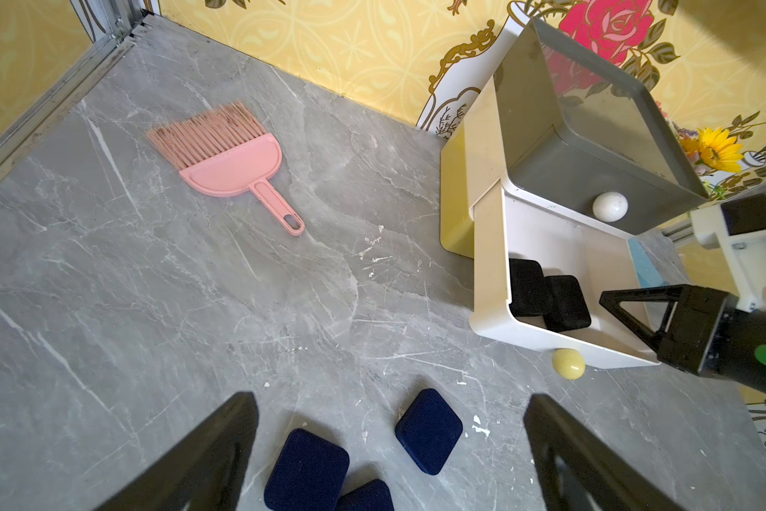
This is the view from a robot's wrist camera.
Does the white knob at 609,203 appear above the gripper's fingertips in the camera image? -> yes
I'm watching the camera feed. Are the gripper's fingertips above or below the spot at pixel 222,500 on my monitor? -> above
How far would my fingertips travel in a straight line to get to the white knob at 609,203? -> 319 millimetres
